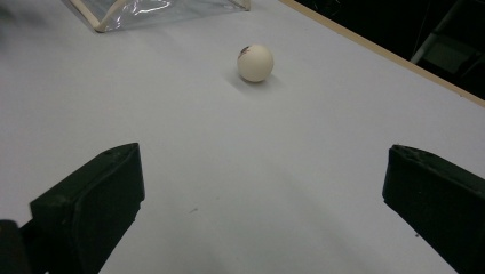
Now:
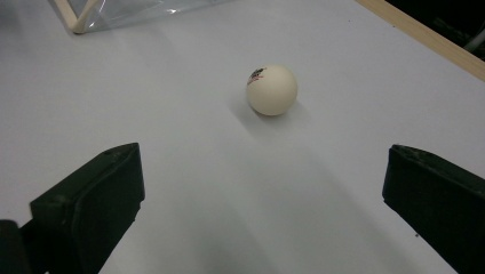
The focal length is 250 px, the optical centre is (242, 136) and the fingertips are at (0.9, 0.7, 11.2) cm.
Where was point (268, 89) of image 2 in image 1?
[253, 59]
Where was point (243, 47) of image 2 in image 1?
[229, 42]
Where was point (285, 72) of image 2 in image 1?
[264, 49]
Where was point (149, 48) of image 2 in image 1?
[159, 43]
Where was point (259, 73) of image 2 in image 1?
[246, 49]
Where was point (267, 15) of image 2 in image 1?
[245, 24]
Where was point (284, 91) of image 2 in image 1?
[264, 61]
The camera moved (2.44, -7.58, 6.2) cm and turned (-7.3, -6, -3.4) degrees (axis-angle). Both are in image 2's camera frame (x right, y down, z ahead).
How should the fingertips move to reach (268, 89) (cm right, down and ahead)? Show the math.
In image 1: (253, 59)
Lens distortion: small
With the camera's turn undone = (253, 59) rotated by (7.3, 6, 3.4) degrees = (287, 23)
Parallax in y = 23 - 89 = -66 px
Pixels from centre = 23 - 136 = -113 px
Depth = (focal length · move down - pixels from centre · move ahead) / parallax = (250 · (-7.58) - (-113) · 6.2) / (-66) = (-1895 - (-700.6)) / (-66) = -1194.4 / (-66) = 18.1 cm
Right of the camera = (x - centre x) · depth / focal length = (268 - 242) · 18.1 / 250 = 1.9 cm
Down from the camera = (y - centre y) · depth / focal length = (89 - 136) · 18.1 / 250 = -3.4 cm
Offset = (right, down, depth) - fingertips = (1.9, -3.4, 18.1) - (0.9, 0.7, 11.2) = (1.0, -4.1, 6.9) cm
Would the fingertips close on that exact spot? no
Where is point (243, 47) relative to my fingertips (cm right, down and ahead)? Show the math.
In image 1: (229, 42)
Lens distortion: small
With the camera's turn undone = (229, 42) rotated by (7.3, 6, 3.4) degrees = (262, 4)
Parallax in y = 4 - 47 = -43 px
Pixels from centre = 4 - 136 = -132 px
Depth = (focal length · move down - pixels from centre · move ahead) / parallax = (250 · (-7.58) - (-132) · 6.2) / (-43) = (-1895 - (-818.4)) / (-43) = -1076.6 / (-43) = 25.0 cm
Right of the camera = (x - centre x) · depth / focal length = (243 - 242) · 25.0 / 250 = 0.1 cm
Down from the camera = (y - centre y) · depth / focal length = (47 - 136) · 25.0 / 250 = -8.9 cm
Offset = (right, down, depth) - fingertips = (0.1, -8.9, 25.0) - (0.9, 0.7, 11.2) = (-0.8, -9.6, 13.8) cm
Would the fingertips close on that exact spot? no
